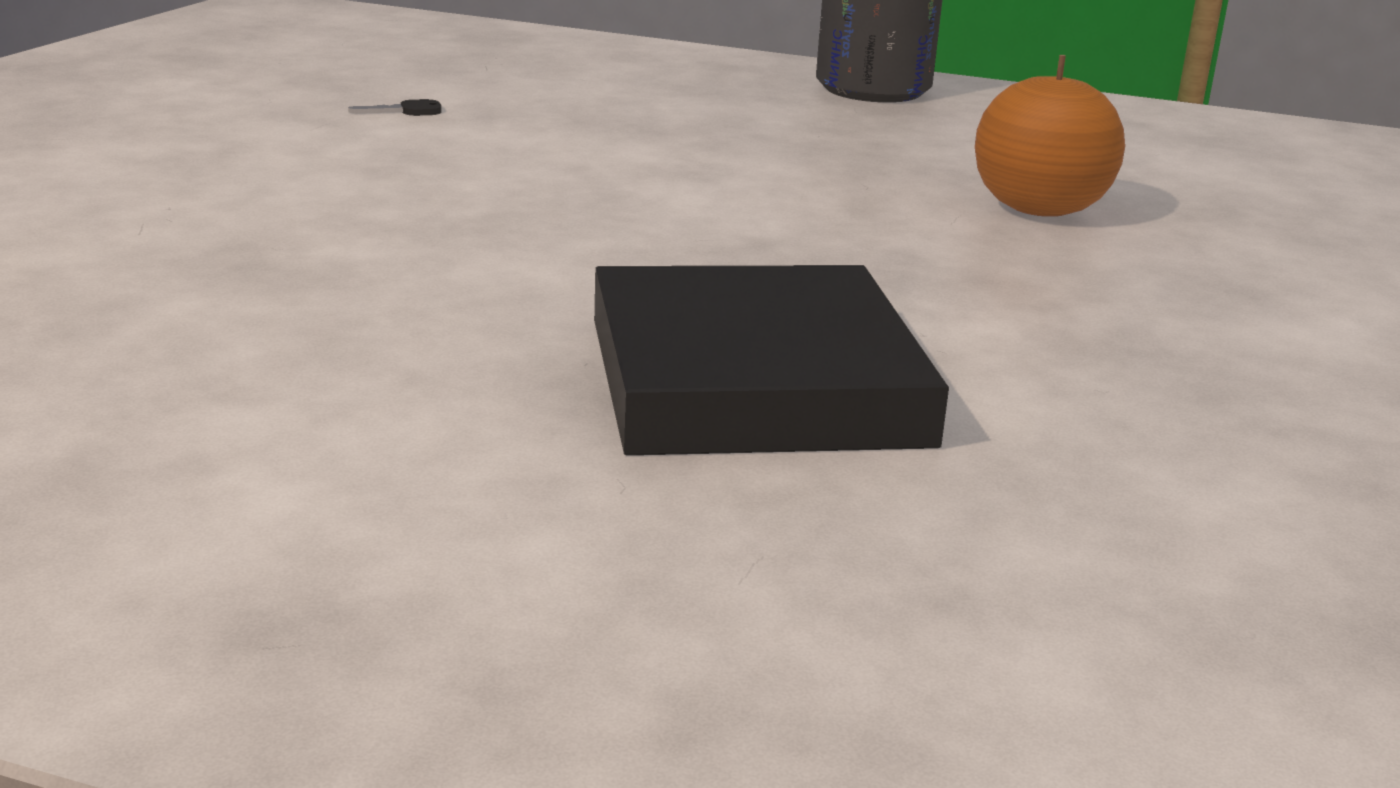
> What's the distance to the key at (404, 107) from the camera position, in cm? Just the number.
76.2
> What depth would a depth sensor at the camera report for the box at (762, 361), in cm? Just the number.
45.4
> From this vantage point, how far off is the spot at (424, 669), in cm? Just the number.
34.2
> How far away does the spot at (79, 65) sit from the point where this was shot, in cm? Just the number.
81.9
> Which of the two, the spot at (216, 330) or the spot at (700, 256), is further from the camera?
spot at (700, 256)
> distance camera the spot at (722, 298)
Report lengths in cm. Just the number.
49.9
